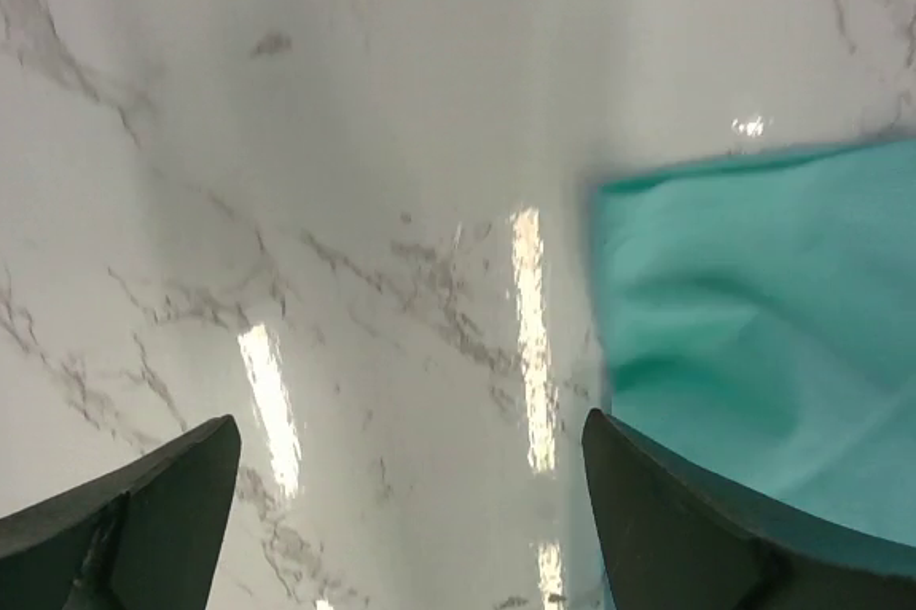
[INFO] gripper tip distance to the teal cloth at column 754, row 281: 15.2 cm
